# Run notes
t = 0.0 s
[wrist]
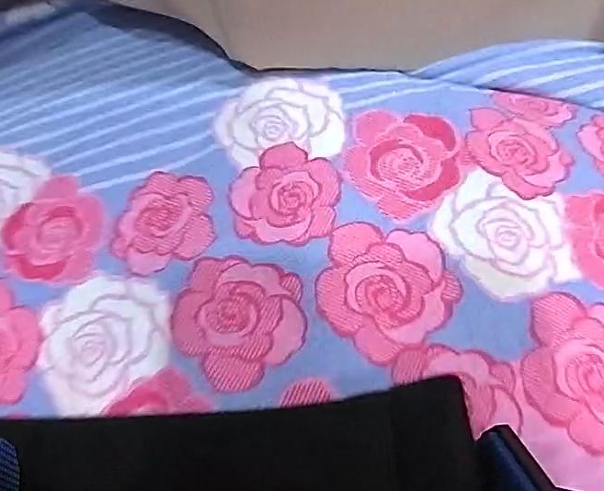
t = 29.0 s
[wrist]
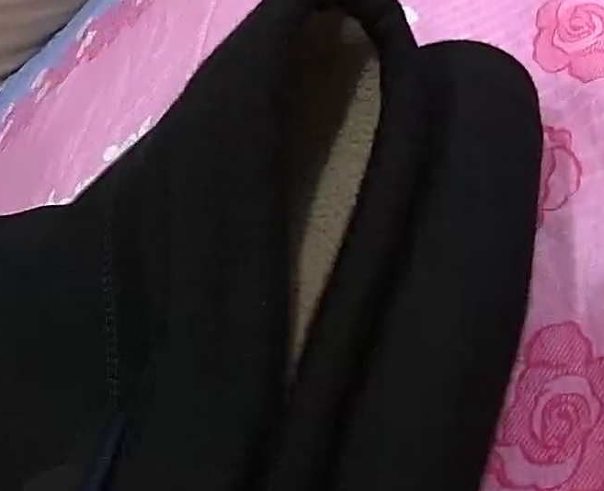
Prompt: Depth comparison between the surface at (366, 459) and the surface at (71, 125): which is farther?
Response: the surface at (71, 125)

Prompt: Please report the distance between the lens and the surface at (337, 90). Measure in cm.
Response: 12.7 cm

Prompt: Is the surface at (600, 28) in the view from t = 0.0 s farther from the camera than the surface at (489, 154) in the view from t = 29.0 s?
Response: yes

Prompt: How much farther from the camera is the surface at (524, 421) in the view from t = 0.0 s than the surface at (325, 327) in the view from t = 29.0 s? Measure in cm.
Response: 2.1 cm

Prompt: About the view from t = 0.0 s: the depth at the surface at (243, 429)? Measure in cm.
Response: 11.5 cm

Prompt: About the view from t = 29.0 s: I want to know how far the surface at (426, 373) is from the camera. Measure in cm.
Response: 8.7 cm

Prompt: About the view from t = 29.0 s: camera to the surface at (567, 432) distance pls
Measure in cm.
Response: 9.4 cm

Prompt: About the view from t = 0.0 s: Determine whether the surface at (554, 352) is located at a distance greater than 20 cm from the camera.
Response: no

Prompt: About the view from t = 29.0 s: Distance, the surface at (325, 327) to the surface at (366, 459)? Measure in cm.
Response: 2.4 cm

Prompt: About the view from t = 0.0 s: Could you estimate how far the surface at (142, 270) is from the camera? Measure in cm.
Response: 14.2 cm

